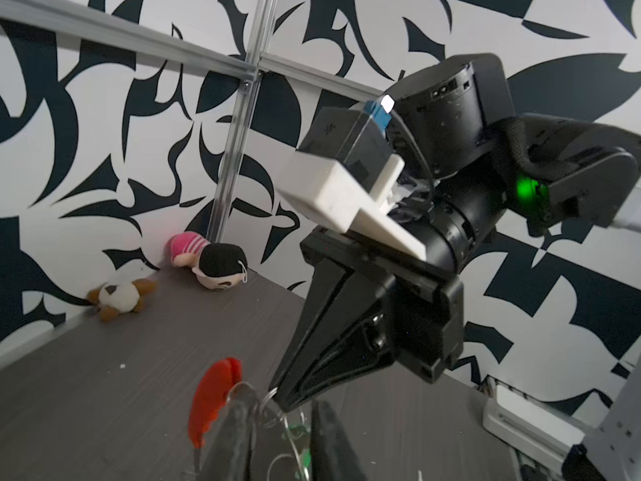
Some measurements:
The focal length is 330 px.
[request] Would pushing the red-orange grip away from the brown-white plush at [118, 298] send it rightward in this image?
[reply] yes
[request] If the aim is to nudge the red-orange grip so it ends up further from the brown-white plush, should the gripper contact the red-orange grip on its left or right side from the camera's perspective?
[reply] left
[request] In a camera coordinate system whose z axis points into the scene, would the red-orange grip sit at a lower z than the brown-white plush?
[reply] yes
[request] Scanning the photo from top to bottom, which of the pink-and-black plush doll or the red-orange grip would you reach last?
[reply] the red-orange grip
